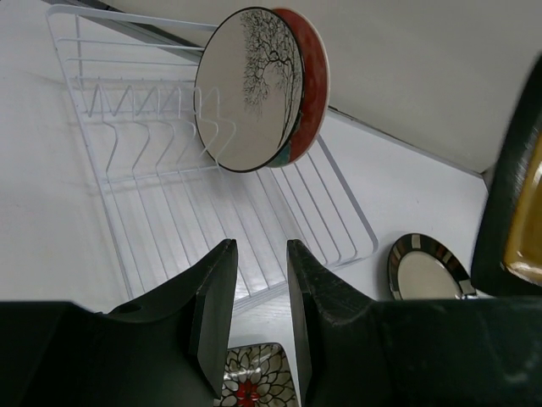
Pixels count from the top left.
In the image, the sideways direction away from the floral plate seen at (258, 381) for the gripper is right.
Which way the rack seen at (172, 203) moves to reach the floral plate seen at (258, 381), left or right in the image: right.
In image terms, the vertical direction the rack seen at (172, 203) must move to reach the floral plate seen at (258, 381) is down.
